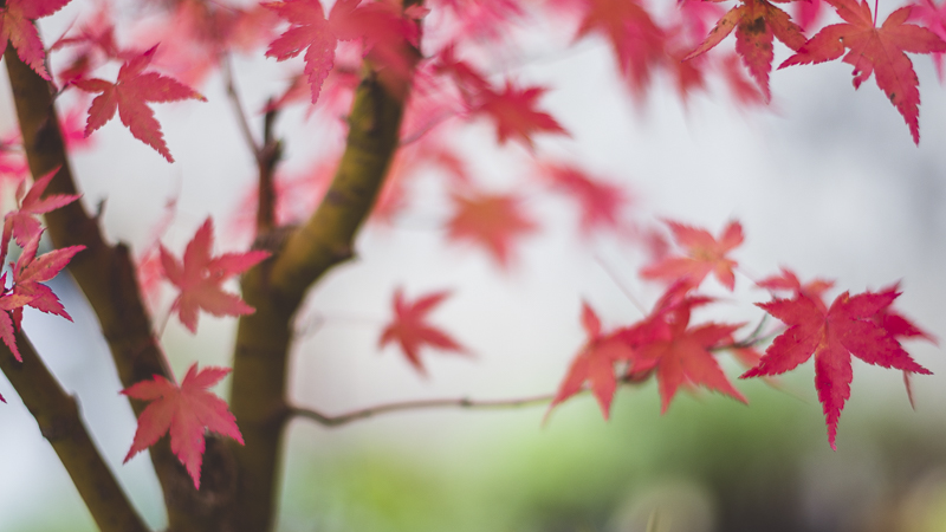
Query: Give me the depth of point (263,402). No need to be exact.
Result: 23 cm
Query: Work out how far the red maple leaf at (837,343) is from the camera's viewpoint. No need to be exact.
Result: 17 cm
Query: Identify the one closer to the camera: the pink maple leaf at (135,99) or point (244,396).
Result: the pink maple leaf at (135,99)
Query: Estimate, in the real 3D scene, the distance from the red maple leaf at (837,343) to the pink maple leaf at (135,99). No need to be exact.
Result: 14 cm
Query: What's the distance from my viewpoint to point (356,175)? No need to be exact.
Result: 21 cm
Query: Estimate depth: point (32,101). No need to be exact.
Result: 19 cm
